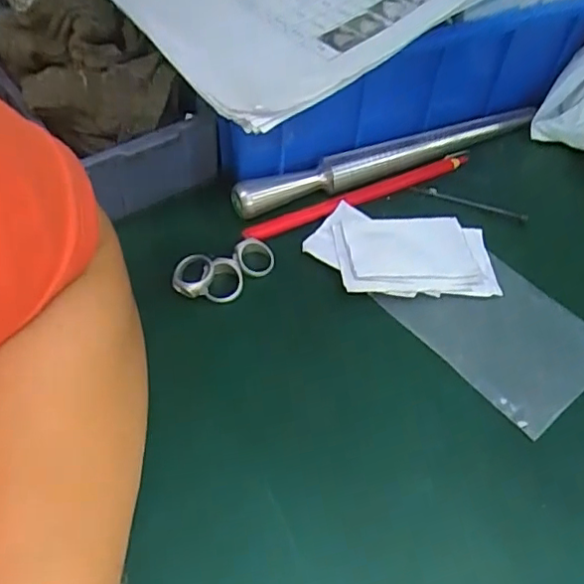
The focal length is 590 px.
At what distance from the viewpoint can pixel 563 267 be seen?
35.7cm

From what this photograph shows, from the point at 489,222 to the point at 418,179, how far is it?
53mm

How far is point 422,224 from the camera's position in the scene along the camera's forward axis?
0.357 m

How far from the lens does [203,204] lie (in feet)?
1.214

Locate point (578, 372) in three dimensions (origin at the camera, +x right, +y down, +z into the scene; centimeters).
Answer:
(14.8, 4.2, 30.5)

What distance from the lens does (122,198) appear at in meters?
0.354

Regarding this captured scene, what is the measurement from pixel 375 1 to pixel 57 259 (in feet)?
0.784

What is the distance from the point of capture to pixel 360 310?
321 millimetres

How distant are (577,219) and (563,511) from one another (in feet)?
0.651

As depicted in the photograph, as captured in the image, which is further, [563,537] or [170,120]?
[170,120]

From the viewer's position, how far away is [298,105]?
0.291 metres

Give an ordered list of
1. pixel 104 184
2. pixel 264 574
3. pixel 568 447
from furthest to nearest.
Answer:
pixel 104 184, pixel 568 447, pixel 264 574

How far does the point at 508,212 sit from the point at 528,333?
3.68 inches

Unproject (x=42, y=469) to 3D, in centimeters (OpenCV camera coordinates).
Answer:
(-8.7, 6.2, 20.7)

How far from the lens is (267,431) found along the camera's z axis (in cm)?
29.6

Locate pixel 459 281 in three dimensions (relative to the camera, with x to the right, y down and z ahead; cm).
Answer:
(9.4, -0.6, 33.1)

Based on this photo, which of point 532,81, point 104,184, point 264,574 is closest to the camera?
point 264,574

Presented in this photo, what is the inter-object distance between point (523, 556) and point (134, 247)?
0.262 m

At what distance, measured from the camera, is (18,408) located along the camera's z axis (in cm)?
20.9

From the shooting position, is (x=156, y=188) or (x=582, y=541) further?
(x=156, y=188)

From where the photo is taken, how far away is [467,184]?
390mm

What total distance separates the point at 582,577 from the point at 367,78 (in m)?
0.267

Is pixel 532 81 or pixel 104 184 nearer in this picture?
pixel 104 184
